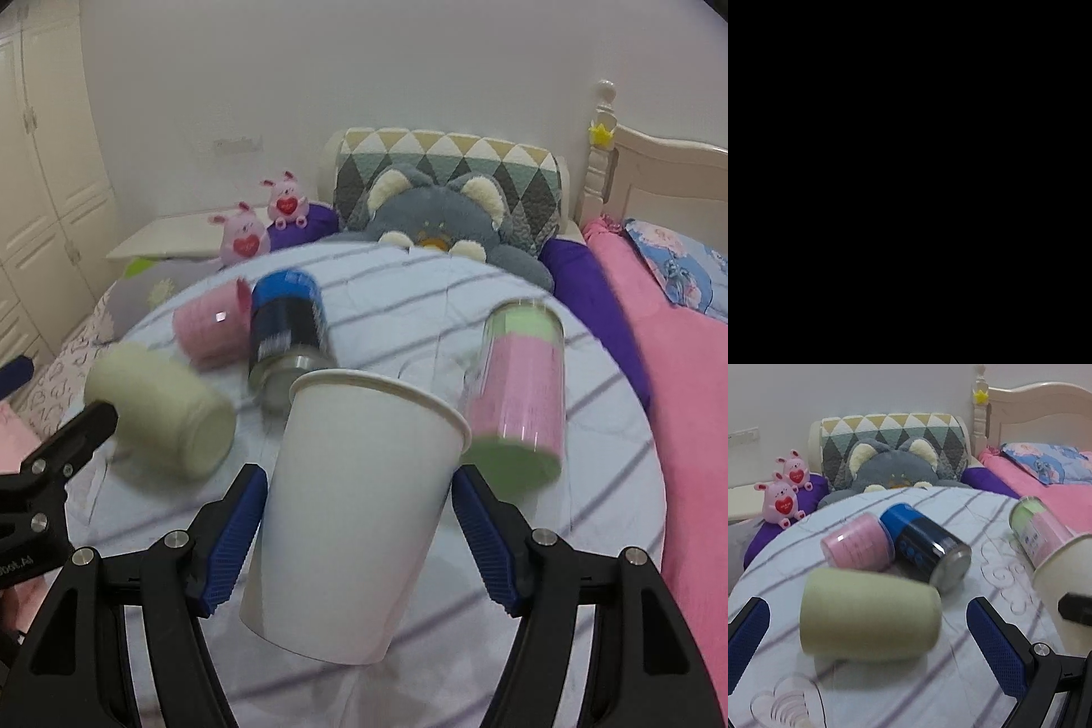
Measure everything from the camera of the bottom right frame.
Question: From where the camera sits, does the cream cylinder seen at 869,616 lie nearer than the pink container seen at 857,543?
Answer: yes

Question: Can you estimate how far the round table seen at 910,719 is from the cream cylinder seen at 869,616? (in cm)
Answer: 9.4cm

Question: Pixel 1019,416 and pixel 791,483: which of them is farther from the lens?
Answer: pixel 1019,416

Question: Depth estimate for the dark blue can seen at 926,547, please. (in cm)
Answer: 24.6cm

